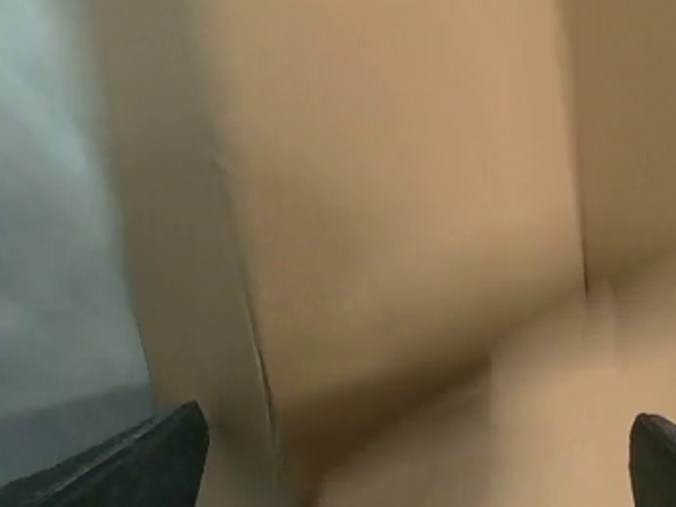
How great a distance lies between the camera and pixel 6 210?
0.546 feet

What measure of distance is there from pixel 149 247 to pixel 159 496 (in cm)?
6.3

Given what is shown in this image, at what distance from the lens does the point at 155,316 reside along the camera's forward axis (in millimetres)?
179

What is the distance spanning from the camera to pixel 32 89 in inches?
6.69

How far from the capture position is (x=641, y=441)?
0.441ft

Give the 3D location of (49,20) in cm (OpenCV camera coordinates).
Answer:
(-5.8, -4.7, 17.2)

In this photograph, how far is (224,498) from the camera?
174 millimetres

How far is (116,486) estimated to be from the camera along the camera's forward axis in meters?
0.11

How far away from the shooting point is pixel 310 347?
0.662 feet

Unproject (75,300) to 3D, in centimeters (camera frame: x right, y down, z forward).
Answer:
(-5.6, 1.1, 17.5)

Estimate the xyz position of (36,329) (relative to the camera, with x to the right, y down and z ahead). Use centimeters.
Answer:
(-6.3, 1.7, 17.0)

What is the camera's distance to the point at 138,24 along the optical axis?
0.17 metres

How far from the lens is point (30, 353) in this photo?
0.554 ft

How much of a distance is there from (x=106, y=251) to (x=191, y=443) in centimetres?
5.5
